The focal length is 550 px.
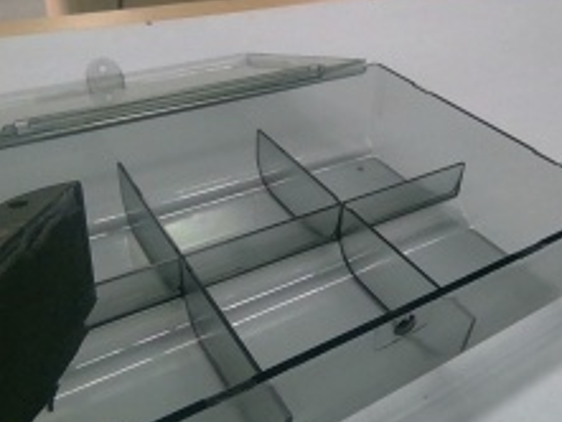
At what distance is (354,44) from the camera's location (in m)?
0.387

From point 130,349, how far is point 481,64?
1.014 feet

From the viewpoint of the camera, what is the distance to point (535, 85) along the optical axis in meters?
0.349

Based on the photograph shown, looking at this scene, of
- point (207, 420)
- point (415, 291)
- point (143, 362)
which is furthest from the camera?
point (415, 291)

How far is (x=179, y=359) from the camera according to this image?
0.533 ft

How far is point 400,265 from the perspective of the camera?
186 mm

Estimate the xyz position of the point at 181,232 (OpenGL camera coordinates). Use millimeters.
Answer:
(-38, -8, -213)

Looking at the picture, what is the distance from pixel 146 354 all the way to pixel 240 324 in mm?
30

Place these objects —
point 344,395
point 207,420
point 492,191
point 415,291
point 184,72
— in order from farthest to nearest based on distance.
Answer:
1. point 184,72
2. point 492,191
3. point 415,291
4. point 344,395
5. point 207,420

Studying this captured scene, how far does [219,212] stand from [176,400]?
8.9 centimetres

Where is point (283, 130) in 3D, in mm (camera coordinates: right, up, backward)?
(1, 35, -239)

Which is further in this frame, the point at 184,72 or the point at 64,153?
the point at 184,72

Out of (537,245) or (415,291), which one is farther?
(415,291)

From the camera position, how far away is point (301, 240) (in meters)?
0.198

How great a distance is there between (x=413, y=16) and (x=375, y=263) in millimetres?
313

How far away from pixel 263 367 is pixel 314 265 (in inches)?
1.83

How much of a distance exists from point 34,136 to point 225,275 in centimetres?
8.0

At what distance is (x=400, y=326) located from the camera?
0.418ft

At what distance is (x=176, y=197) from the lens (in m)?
0.227

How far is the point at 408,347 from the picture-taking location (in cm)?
13.7

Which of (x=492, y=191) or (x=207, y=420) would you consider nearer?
(x=207, y=420)

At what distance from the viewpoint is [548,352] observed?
0.569 ft

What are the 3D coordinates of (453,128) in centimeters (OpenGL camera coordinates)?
(6.8, 3.3, -21.5)
